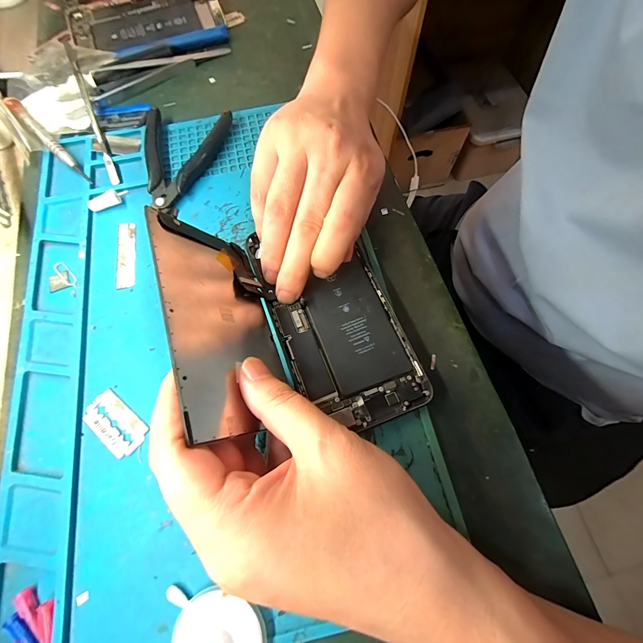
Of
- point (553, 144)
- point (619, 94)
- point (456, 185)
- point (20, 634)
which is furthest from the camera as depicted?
point (456, 185)

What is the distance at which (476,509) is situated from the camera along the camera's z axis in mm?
166

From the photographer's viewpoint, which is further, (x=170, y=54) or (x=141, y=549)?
(x=170, y=54)

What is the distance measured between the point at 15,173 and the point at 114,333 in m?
0.20

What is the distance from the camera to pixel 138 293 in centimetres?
21.6

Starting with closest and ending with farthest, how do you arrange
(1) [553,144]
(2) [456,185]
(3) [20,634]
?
1. (3) [20,634]
2. (1) [553,144]
3. (2) [456,185]

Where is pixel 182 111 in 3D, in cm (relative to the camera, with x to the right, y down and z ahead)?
(-13.2, -20.0, 28.7)

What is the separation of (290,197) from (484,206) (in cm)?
28.1

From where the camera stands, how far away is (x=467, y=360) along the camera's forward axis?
7.63 inches

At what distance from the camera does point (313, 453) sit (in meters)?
0.12

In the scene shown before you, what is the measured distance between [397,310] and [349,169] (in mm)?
95

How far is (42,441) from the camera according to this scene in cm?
18.2

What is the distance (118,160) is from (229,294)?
16.2 centimetres

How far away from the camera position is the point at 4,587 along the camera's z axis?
0.503 ft

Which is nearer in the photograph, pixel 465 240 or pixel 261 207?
pixel 261 207

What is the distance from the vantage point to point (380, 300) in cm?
20.5

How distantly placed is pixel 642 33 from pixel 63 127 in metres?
0.43

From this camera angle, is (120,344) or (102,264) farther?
(102,264)

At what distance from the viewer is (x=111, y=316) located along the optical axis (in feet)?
0.69

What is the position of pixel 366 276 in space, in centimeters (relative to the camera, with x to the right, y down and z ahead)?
(3.1, -3.2, 21.2)

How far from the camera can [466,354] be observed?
0.20 metres

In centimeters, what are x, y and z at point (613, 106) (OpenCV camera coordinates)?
(19.8, -14.6, 20.4)

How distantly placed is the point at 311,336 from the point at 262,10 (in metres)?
0.39
